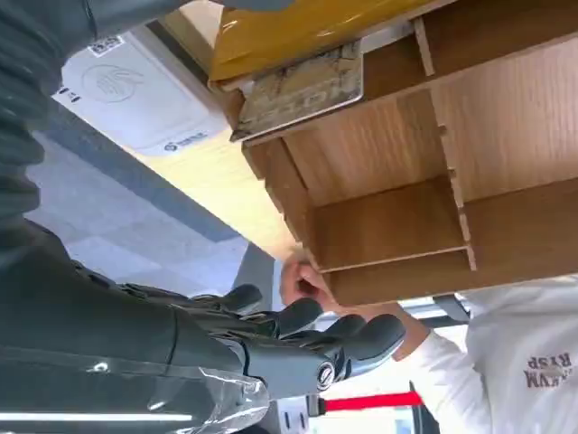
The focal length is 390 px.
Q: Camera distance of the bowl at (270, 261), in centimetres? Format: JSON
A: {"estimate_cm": null}
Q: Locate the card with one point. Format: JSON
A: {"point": [304, 88]}
